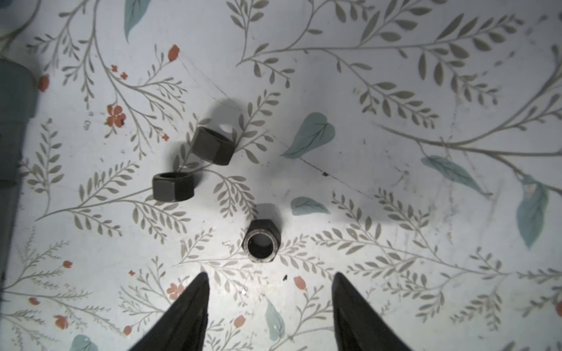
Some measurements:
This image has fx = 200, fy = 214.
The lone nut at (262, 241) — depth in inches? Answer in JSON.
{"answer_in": 4.9}
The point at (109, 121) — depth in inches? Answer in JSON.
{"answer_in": 4.8}
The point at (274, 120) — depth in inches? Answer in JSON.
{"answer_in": 4.4}
